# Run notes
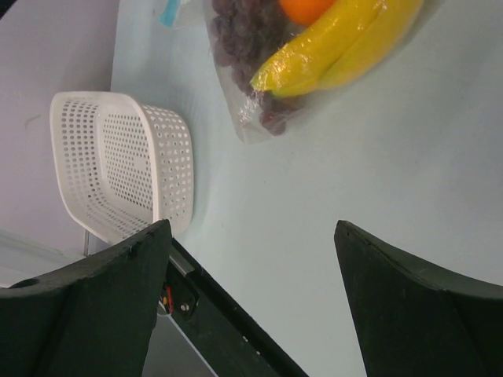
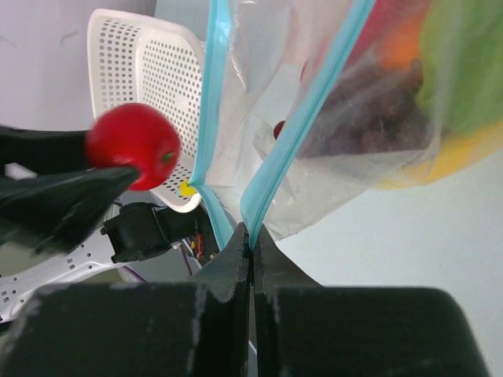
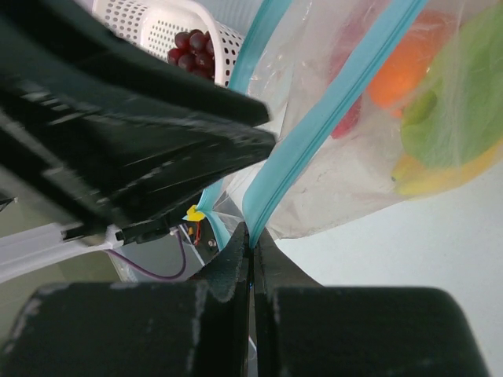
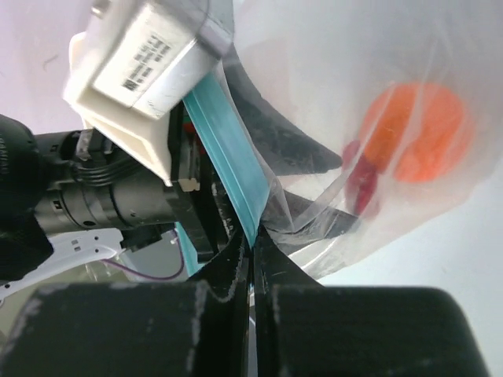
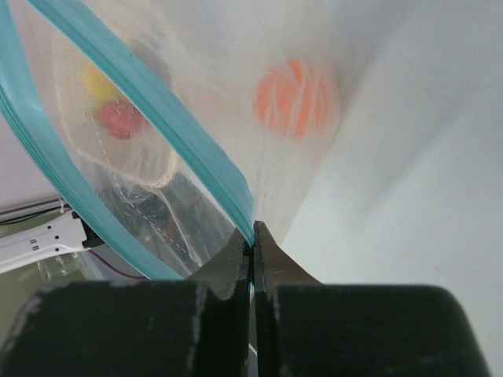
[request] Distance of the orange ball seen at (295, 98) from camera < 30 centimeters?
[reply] Nope.
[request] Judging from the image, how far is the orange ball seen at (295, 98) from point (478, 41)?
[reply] ~18.7 centimeters.
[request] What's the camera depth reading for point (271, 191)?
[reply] ~43.2 centimeters.
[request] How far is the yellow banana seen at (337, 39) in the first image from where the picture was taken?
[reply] ~23.5 centimeters.
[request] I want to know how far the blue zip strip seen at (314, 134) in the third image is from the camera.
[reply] ~10.6 centimeters.
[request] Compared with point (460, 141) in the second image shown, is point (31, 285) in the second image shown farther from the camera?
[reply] Yep.
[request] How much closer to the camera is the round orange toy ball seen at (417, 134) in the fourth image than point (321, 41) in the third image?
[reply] 5.4 centimeters.
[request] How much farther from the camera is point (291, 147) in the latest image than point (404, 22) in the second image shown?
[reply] 15.4 centimeters.
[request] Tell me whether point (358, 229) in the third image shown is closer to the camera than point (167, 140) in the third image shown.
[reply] Nope.
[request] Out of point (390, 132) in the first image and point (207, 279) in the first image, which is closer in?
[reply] Point (390, 132) in the first image.
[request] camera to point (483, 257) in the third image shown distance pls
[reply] ~26.5 centimeters.
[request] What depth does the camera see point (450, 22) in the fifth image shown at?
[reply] ~25.5 centimeters.
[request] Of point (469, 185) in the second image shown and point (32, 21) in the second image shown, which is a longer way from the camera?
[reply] Point (32, 21) in the second image shown.
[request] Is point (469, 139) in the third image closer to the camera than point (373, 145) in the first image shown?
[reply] Yep.
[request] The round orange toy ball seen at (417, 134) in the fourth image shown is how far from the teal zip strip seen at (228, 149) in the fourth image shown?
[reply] ~21.6 centimeters.
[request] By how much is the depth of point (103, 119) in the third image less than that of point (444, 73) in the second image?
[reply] 12.5 centimeters.
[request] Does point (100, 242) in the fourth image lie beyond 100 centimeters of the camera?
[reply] Nope.
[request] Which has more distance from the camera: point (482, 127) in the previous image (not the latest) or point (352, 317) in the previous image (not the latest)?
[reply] Point (482, 127) in the previous image (not the latest).
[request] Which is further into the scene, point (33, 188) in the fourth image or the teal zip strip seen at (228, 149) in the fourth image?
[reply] Point (33, 188) in the fourth image.
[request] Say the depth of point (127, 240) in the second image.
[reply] ~46.5 centimeters.
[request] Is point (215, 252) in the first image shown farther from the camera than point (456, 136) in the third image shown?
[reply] Yep.
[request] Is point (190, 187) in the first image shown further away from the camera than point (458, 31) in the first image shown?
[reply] Yep.
